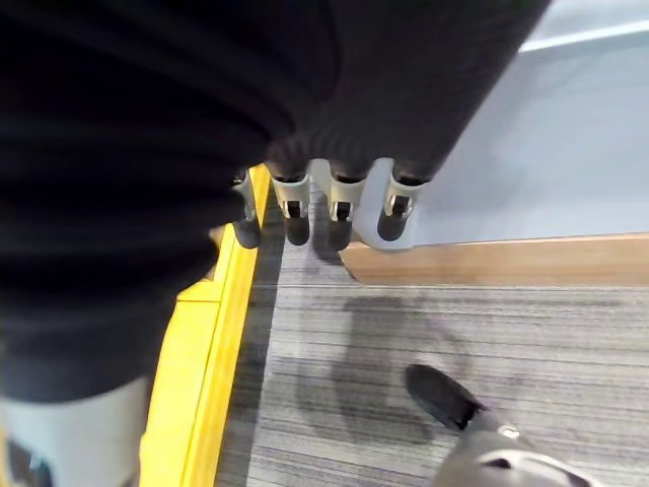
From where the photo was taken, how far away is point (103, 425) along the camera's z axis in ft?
0.405

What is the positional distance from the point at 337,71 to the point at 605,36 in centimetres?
20.5

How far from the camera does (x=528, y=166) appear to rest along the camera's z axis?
0.939ft

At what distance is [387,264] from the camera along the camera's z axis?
1.729 feet

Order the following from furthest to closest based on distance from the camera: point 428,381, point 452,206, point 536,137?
point 428,381 → point 452,206 → point 536,137

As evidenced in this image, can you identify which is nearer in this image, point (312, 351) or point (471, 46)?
point (471, 46)

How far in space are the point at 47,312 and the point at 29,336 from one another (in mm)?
19

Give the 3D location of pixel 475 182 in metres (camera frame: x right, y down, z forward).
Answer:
(0.164, -0.077, 0.317)

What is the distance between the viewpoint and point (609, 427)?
445 mm

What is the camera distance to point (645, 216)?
33.5 cm

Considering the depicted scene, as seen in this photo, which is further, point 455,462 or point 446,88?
point 455,462

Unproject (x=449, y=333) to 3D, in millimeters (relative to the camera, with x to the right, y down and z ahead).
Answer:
(243, 127, 554)

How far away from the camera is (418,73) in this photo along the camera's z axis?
69 millimetres

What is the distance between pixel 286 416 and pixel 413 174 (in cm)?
57.9

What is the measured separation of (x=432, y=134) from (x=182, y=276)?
0.080 metres

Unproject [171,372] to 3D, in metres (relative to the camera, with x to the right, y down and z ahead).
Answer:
(-0.195, 0.161, 0.456)

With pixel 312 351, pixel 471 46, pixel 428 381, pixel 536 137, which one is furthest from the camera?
pixel 312 351

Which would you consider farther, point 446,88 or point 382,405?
point 382,405

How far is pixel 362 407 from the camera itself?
0.560 m

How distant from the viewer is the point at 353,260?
1.734 ft

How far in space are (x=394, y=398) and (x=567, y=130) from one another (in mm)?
457

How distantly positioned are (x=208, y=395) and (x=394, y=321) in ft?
1.120

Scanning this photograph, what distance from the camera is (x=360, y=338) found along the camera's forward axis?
0.600m
